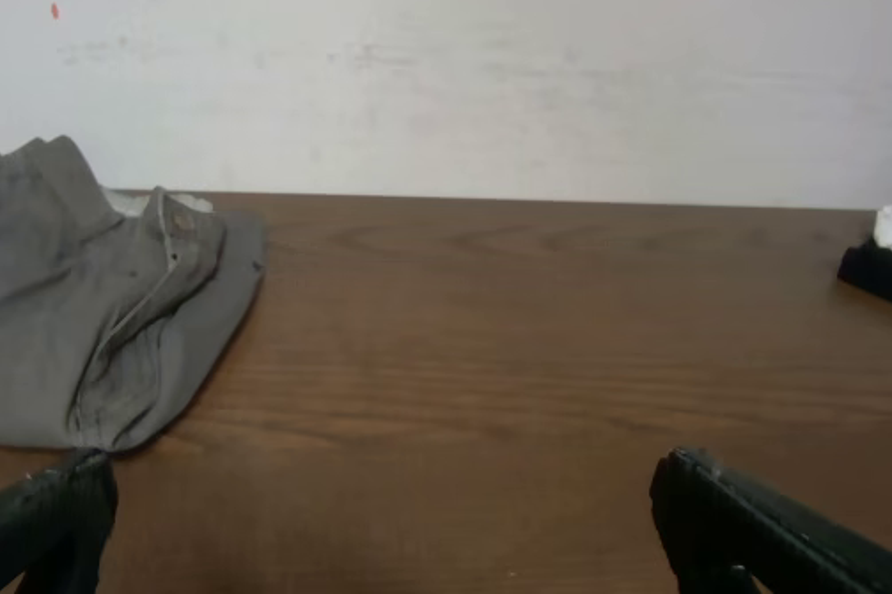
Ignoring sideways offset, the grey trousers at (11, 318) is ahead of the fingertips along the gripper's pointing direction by 219 mm.
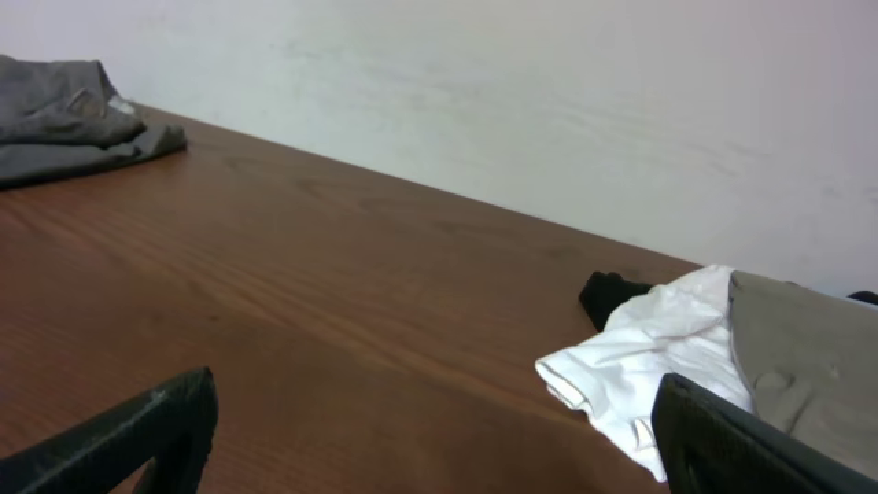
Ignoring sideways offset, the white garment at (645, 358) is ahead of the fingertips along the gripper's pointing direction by 208 mm.
